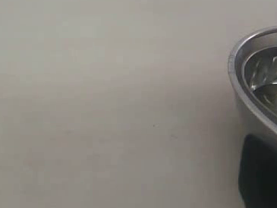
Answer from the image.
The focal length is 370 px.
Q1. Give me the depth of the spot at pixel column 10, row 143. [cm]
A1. 34.8 centimetres

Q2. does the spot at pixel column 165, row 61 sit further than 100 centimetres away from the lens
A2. No

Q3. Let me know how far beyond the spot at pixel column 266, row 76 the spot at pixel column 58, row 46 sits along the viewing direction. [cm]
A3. 9.1 centimetres

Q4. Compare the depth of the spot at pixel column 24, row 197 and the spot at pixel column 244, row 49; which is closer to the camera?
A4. The spot at pixel column 24, row 197

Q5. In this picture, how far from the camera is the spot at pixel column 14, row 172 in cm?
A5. 32.3 centimetres

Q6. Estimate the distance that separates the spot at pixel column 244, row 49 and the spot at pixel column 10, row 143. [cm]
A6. 24.5 centimetres

